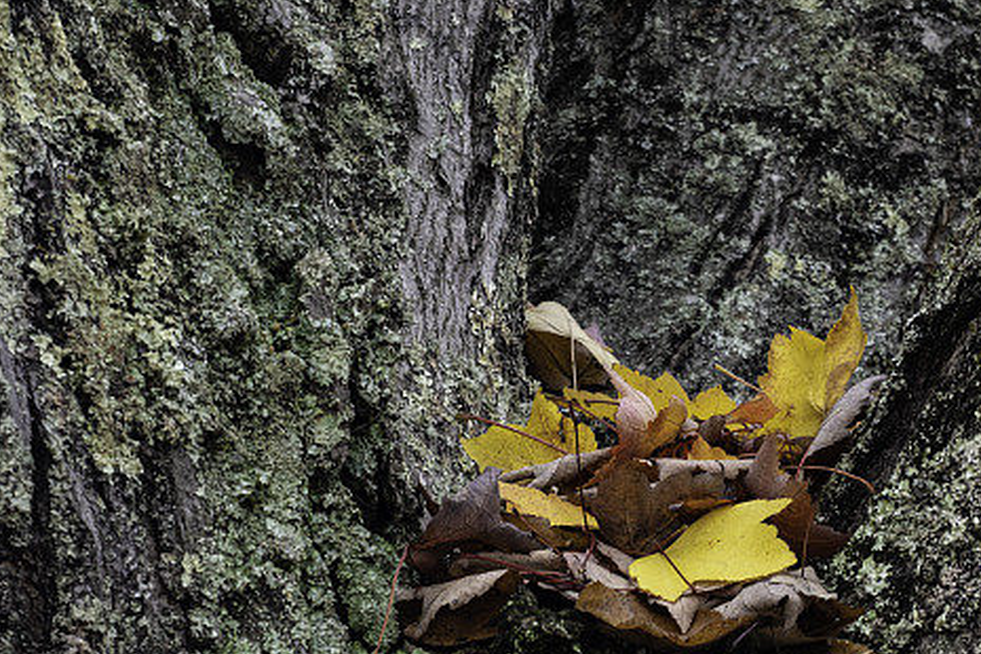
Question: What's the spatial distance between the pile of fallen leaves at (x=657, y=505) and the surface at (x=252, y=39)?
Answer: 0.302 m.

Question: What depth does the camera see the yellow leaf at (x=718, y=551) at?
Answer: 0.661 m.

Question: How far is it from the yellow leaf at (x=718, y=551) over to the fallen leaf at (x=650, y=619)?
Answer: 0.044 m.

Question: How far apart are the surface at (x=252, y=418) and the surface at (x=39, y=515) in real space, point to point?
Answer: 0.113 m.

Question: Please determine whether the surface at (x=252, y=39) is closer to the camera than the surface at (x=112, y=595).
Answer: No.

